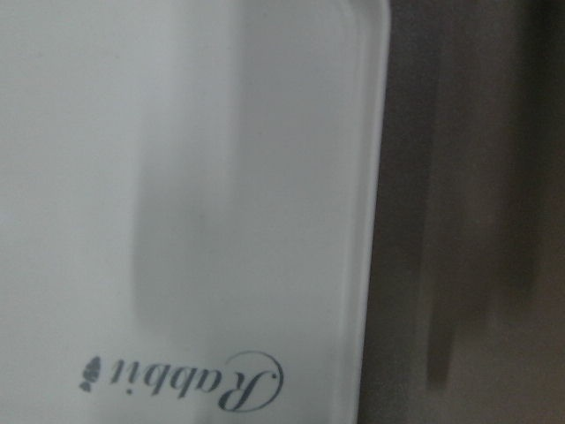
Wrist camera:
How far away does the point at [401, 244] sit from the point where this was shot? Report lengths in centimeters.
The depth is 15.8 centimeters.
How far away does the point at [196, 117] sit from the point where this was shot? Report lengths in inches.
Roughly 6.3 inches.
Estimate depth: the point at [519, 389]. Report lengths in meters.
0.160 meters.
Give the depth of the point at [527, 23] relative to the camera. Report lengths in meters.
Looks like 0.145 meters.
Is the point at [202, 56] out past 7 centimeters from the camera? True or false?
True.
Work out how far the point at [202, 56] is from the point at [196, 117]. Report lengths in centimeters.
The distance is about 2.3 centimeters.
